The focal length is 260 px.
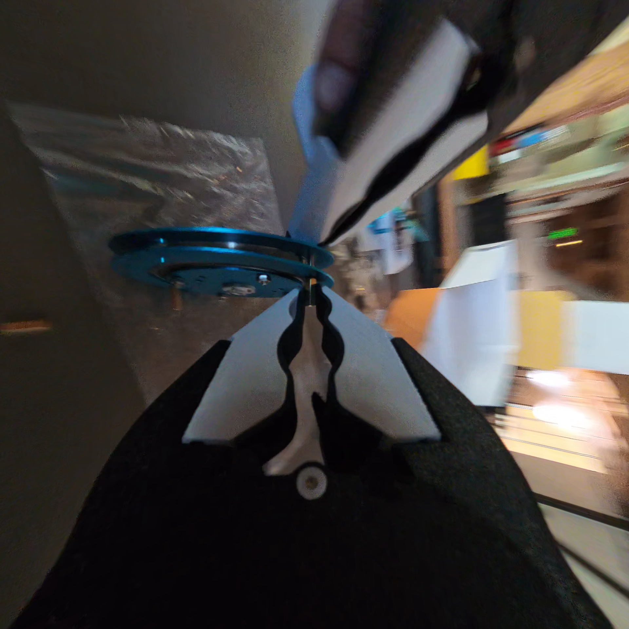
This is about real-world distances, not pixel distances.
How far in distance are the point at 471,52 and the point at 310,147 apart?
0.197ft

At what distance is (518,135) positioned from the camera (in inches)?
79.33

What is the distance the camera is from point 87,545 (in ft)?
0.153

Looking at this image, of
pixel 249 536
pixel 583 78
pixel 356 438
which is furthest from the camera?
pixel 583 78

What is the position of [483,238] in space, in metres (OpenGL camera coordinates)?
(1.301, 0.587, -2.033)

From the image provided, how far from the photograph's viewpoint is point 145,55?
0.573ft

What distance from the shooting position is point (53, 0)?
0.139 meters

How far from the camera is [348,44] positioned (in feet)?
0.275

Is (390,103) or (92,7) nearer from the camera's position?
(390,103)

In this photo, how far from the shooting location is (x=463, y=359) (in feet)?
2.284

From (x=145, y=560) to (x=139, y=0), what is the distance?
28.9 centimetres

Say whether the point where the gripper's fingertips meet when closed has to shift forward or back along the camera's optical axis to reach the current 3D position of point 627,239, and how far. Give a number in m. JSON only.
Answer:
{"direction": "forward", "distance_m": 4.683}

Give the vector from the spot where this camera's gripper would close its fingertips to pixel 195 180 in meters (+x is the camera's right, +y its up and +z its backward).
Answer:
(-0.091, 0.088, -0.051)

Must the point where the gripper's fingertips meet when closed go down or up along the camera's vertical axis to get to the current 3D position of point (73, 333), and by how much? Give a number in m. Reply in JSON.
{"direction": "down", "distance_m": 0.026}

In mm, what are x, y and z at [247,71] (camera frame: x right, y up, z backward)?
(-62, 226, -245)

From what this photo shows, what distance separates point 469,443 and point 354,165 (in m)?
0.093

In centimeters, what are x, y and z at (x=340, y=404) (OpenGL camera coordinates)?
(0.7, -2.4, -7.2)

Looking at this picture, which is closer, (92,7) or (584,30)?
(584,30)

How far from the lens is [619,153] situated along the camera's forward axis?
4003 millimetres

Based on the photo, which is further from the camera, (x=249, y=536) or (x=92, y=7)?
(x=92, y=7)

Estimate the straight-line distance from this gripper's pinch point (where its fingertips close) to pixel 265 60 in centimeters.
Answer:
26.8

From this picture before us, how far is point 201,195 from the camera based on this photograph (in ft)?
0.680

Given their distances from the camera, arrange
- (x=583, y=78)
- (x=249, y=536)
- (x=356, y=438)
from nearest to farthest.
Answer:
(x=249, y=536) < (x=356, y=438) < (x=583, y=78)

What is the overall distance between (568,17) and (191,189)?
208mm

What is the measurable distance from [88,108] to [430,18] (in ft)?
0.609

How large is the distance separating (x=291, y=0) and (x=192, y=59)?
19.7 cm

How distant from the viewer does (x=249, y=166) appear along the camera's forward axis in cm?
24.7
